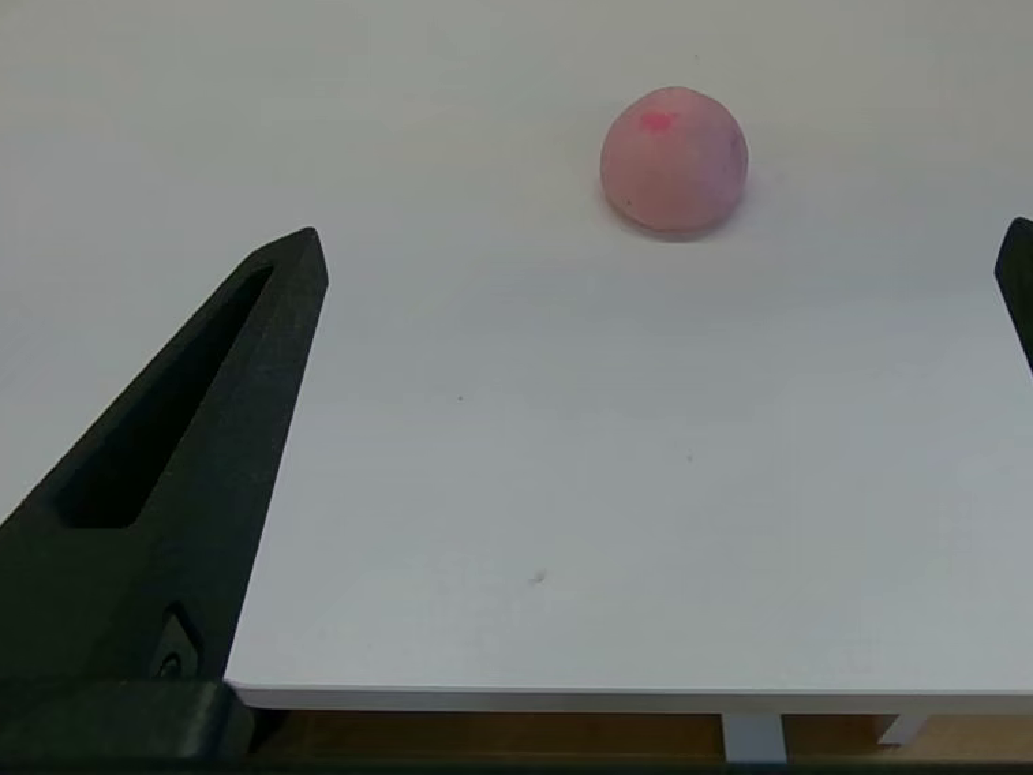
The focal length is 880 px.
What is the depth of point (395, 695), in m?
0.249
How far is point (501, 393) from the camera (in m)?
0.322
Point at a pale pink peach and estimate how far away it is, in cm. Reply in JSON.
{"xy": [677, 145], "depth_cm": 35.8}
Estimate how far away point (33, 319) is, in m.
0.348
